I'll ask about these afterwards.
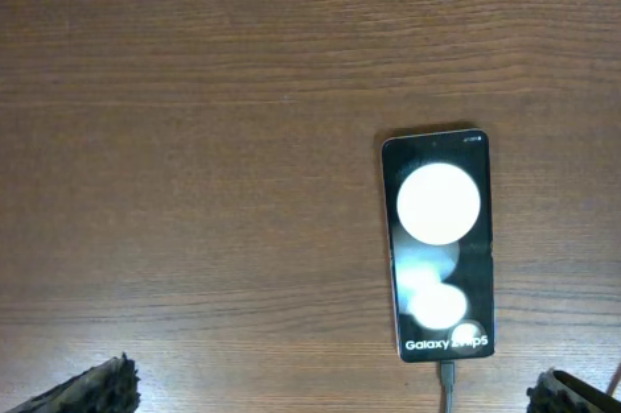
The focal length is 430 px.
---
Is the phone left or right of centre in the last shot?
Right
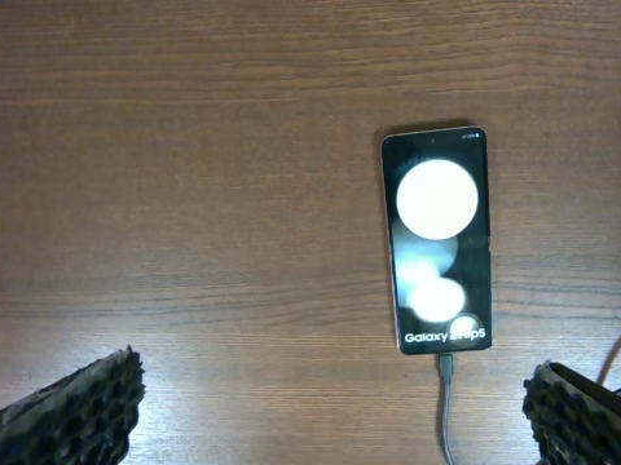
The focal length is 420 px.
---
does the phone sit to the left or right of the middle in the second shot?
Right
